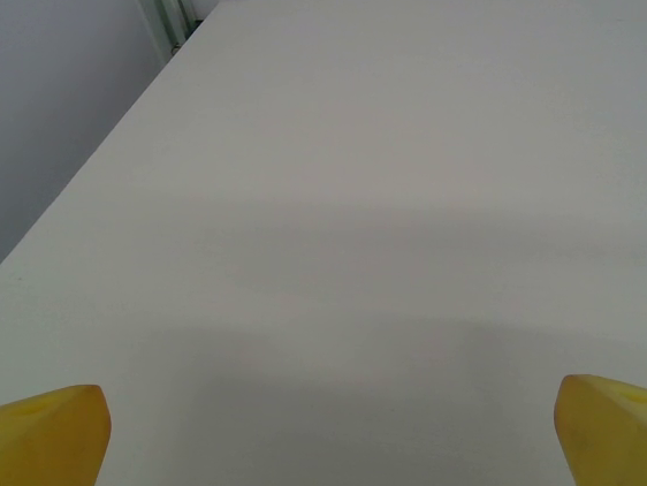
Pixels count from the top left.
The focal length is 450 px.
### depth of the surface at (233, 169)
a. 242.6 cm
b. 121.4 cm
c. 30.4 cm
d. 60.8 cm
c. 30.4 cm

### Depth to the surface at (541, 42), please.
a. 87.5 cm
b. 56.0 cm
c. 35.8 cm
c. 35.8 cm

### How big is the depth gap between the surface at (146, 70) and the surface at (459, 63)?
a. 13.6 cm
b. 21.4 cm
b. 21.4 cm

### What's the distance from my viewpoint to the surface at (453, 130)?
a. 62.6 cm
b. 14.1 cm
c. 29.7 cm
c. 29.7 cm

### Find the distance between the surface at (244, 450) and the camera.
a. 36.6 cm
b. 17.7 cm
b. 17.7 cm

### Guess how far the surface at (463, 271) is from the lens.
a. 93.9 cm
b. 45.6 cm
c. 22.1 cm
d. 10.7 cm
c. 22.1 cm

### How far would I have to move to get from the surface at (233, 169) to the surface at (146, 70) in a straight line?
a. 9.1 cm
b. 35.5 cm
c. 18.0 cm
b. 35.5 cm

